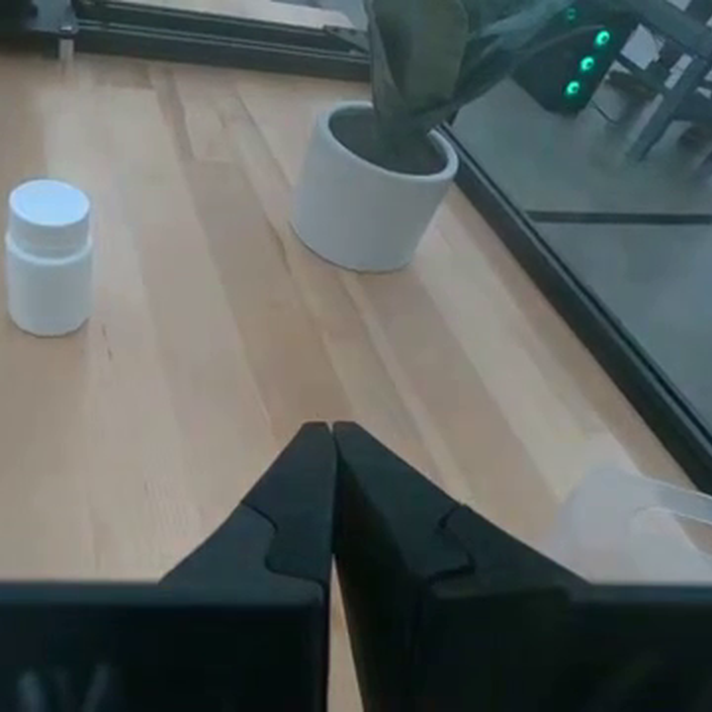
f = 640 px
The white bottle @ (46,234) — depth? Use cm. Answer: 28.4cm.
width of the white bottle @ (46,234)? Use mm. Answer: Maybe 38mm.
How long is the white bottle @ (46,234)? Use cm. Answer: 7.6cm end to end.
